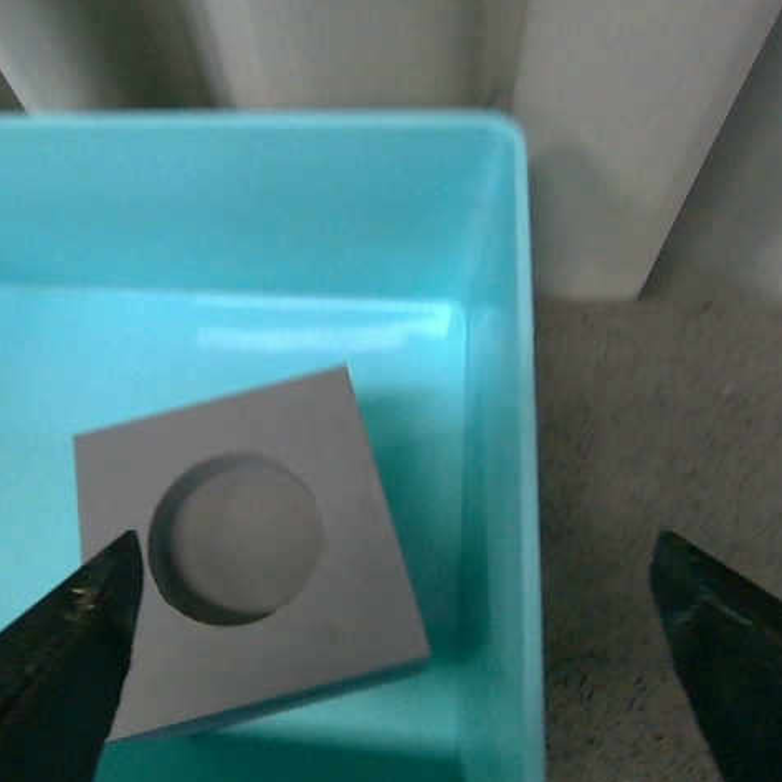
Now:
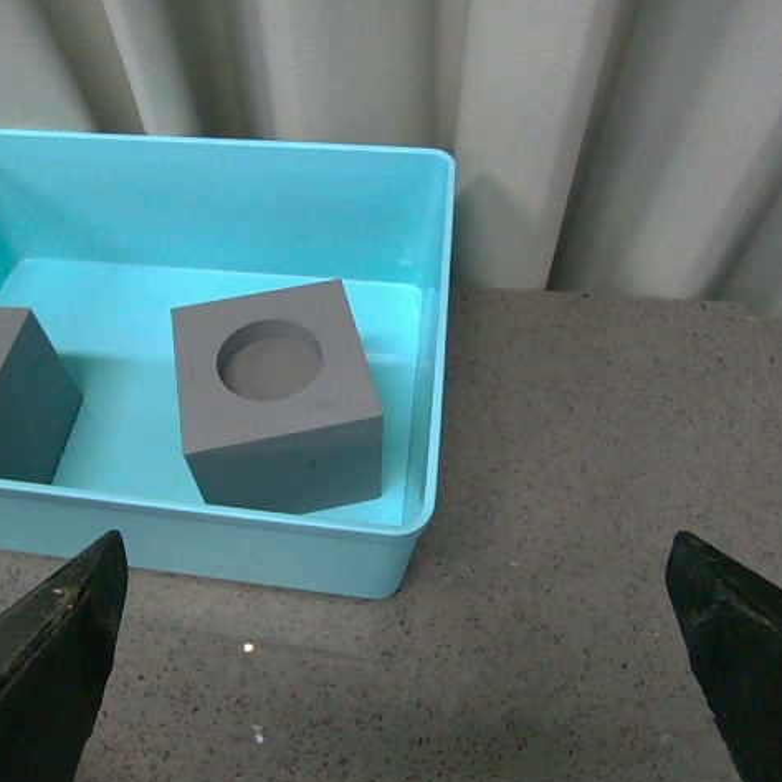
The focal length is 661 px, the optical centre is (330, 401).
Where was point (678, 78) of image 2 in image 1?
out of view
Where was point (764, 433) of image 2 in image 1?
out of view
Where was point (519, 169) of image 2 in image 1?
[628, 139]
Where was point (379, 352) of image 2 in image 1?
[403, 417]
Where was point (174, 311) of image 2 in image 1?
[78, 442]
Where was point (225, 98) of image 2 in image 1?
[149, 38]
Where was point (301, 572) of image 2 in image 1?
out of view
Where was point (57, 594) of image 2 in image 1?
on the gripper
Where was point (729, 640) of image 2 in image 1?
on the gripper
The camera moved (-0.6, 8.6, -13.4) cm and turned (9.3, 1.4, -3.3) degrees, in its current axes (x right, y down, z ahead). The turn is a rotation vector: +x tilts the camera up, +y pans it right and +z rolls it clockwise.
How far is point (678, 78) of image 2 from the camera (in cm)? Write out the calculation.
In image 1: out of view, so can't triangulate
Depth ~ 35.1 cm
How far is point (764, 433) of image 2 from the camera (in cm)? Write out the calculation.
In image 1: out of view, so can't triangulate
Depth ~ 37.0 cm
